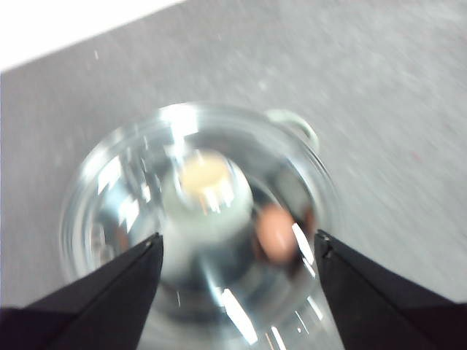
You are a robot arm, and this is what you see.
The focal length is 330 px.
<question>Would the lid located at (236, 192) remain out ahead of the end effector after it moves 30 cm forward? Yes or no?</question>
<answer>No</answer>
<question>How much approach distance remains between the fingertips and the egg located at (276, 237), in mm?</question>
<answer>181</answer>
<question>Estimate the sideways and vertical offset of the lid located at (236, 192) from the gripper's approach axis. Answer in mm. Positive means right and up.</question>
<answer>(-2, -32)</answer>
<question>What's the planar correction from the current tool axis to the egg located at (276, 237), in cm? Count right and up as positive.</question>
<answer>(+3.8, -10.7)</answer>
